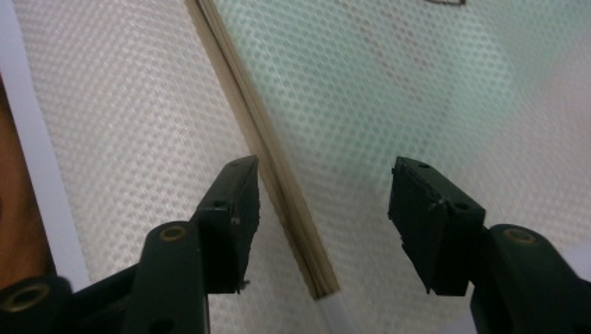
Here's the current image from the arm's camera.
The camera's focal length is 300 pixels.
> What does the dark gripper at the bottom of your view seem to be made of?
Black plastic or coated metal
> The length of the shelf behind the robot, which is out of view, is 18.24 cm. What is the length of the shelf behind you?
The shelf behind me is 18.24 cm long.
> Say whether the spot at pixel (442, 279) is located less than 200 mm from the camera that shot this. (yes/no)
yes
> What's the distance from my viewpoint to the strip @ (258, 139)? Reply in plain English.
Maybe 141 mm.
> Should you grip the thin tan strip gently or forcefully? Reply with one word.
Gently
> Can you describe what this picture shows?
Two black gripper fingers are held over a pale, textured sheet with a greenish area, with a long, thin tan strip running diagonally between them.
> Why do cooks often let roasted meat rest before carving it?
Resting helps the meat hold on to its juices when it is cut.
